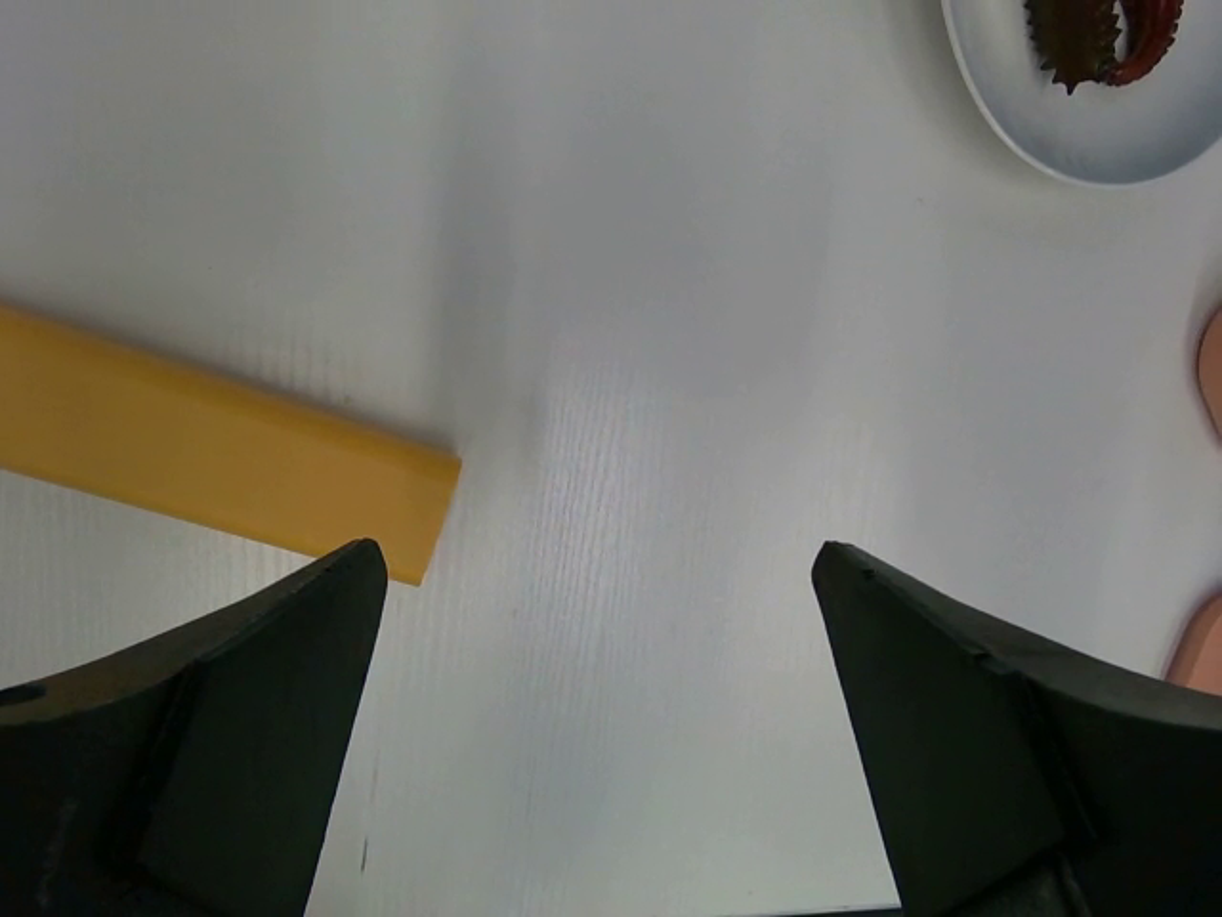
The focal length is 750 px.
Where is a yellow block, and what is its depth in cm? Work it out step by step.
Pixel: (104, 419)
Opposite edges: (189, 521), (232, 380)
Size in pixels = √((232 − 189)² + (521 − 380)²) = 147 px
Actual size ≈ 5.2 cm
Depth = focal length × actual size ÷ size in pixels = 750 × 5.2 ÷ 147 = 26.5 cm
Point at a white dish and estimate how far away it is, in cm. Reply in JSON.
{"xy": [1100, 134], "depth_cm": 32.9}
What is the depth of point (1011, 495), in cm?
36.3
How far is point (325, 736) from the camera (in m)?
0.119
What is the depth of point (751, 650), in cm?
34.3
